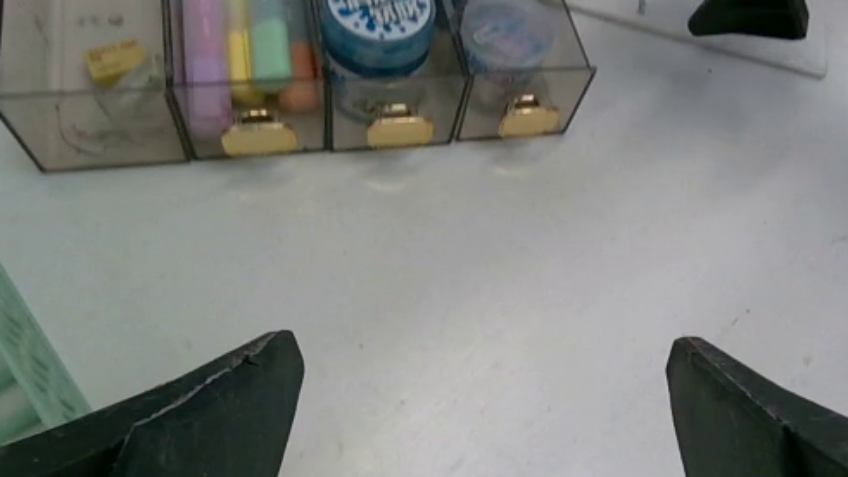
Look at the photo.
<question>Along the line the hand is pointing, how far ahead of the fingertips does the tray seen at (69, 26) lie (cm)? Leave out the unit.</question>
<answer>30</answer>
